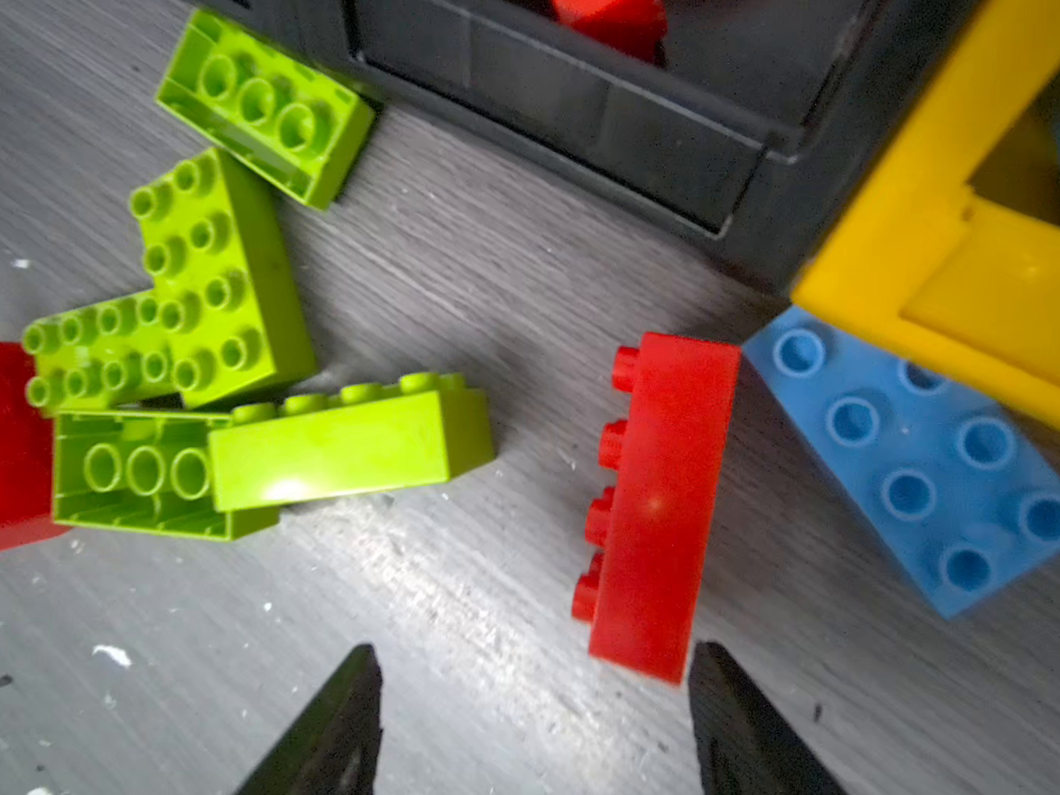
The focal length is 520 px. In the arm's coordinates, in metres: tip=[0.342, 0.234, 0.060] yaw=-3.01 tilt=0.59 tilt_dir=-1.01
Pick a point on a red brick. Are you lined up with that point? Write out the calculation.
Red brick: at (659, 505)
Where the gripper would land: (582, 586)
Gap right in the picture ≈ 0.022 m
Gap up in the picture ≈ 0.026 m
Picture right, in the arm's axes = (cos(yaw), sin(yaw)) = (cos(-3.01), sin(-3.01)) = (-0.991, -0.131)
Picture up, in the arm's axes = (-sin(yaw), cos(yaw)) = (0.131, -0.991)
Move = gap right * picture right + gap up * picture up = 0.022 * (-0.991, -0.131) + 0.026 * (0.131, -0.991) = (-0.018, -0.029) m
Goal = tip + move = (0.342, 0.234) + (-0.018, -0.029) = (0.324, 0.205) m
Length of the move = sqrt((-0.018)^2 + (-0.029)^2) = 0.034 m
Lined up (within 0.02 m)? 0.034 >= 0.02, so no
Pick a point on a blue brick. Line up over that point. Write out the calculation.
Blue brick: at (918, 466)
Where the gripper would land: (582, 586)
Gap right in the picture ≈ 0.071 m
Gap up in the picture ≈ 0.033 m
Picture right, in the arm's axes = (cos(yaw), sin(yaw)) = (cos(-3.01), sin(-3.01)) = (-0.991, -0.131)
Picture up, in the arm's axes = (-sin(yaw), cos(yaw)) = (0.131, -0.991)
Move = gap right * picture right + gap up * picture up = 0.071 * (-0.991, -0.131) + 0.033 * (0.131, -0.991) = (-0.066, -0.042) m
Goal = tip + move = (0.342, 0.234) + (-0.066, -0.042) = (0.276, 0.192) m
Length of the move = sqrt((-0.066)^2 + (-0.042)^2) = 0.078 m
Lined up before moving (within 0.02 m)? 0.078 >= 0.02, so no
